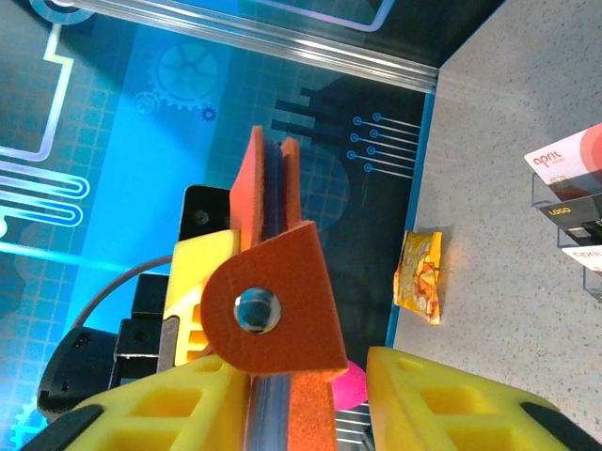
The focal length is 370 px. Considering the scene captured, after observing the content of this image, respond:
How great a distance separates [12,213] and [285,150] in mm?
776

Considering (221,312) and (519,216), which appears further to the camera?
(519,216)

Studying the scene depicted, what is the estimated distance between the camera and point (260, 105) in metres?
0.741

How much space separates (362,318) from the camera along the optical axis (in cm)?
73.7

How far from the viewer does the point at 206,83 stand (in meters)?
0.733

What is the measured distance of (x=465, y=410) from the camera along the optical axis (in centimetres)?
7.1

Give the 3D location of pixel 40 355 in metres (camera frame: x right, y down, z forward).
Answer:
(-0.480, 0.232, 0.668)

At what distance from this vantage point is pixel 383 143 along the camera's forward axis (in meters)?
0.765

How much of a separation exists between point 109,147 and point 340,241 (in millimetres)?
484

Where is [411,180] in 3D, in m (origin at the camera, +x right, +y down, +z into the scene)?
(0.227, -0.101, 0.765)

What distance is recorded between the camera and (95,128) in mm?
703

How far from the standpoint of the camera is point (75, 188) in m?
0.692

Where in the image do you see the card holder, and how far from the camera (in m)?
(273,301), 0.078 m

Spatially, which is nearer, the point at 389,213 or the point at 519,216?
the point at 519,216

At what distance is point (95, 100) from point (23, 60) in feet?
0.494

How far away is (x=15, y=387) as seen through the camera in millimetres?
661

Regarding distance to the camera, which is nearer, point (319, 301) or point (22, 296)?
point (319, 301)

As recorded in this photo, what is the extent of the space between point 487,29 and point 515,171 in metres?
0.277
